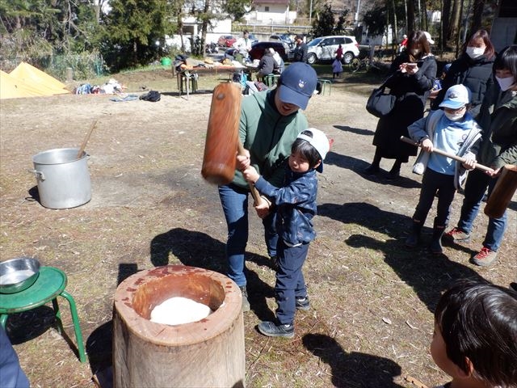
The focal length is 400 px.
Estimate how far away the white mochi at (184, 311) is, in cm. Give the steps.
Endpoints: (150, 314), (211, 309)
True size ≈ 31.4 cm
Size in the image = sqrt((211 - 150)^2 + (314 - 309)^2) = 61 px
Distance = focal length * true size / size in the image = 400 * 31.4 / 61 = 205.9 cm
